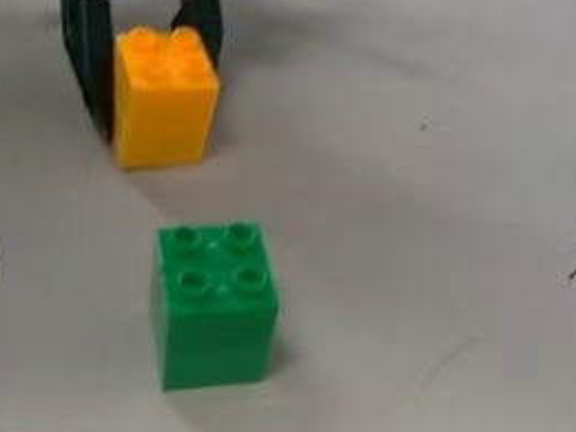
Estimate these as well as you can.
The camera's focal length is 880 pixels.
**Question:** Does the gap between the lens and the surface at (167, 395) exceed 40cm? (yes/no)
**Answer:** No

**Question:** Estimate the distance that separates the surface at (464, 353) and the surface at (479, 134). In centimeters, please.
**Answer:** Approx. 11.1cm

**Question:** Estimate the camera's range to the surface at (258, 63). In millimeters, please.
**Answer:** Approx. 354mm

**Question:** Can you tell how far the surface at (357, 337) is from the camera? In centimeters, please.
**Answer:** Approx. 26.8cm

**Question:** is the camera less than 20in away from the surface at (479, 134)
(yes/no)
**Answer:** Yes

